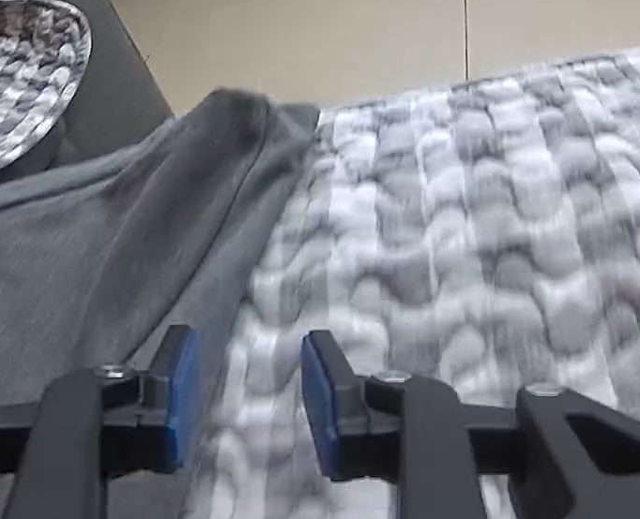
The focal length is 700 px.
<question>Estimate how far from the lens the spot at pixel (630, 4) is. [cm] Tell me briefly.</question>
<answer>90.2 cm.</answer>
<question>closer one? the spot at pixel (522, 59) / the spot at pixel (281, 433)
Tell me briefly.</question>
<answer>The spot at pixel (281, 433) is in front.</answer>
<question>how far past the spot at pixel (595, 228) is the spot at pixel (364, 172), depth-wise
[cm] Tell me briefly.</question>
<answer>5.0 cm farther.</answer>
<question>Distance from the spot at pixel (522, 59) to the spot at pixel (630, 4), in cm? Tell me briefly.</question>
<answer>20.3 cm</answer>
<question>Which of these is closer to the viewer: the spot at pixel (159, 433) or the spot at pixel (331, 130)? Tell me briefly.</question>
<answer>Looks like the spot at pixel (159, 433).</answer>
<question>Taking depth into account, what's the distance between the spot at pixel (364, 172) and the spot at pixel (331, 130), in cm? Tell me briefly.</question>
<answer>Just about 3.6 cm.</answer>
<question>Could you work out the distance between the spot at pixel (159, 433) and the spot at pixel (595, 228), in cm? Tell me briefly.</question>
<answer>Straight line: 16.5 cm.</answer>
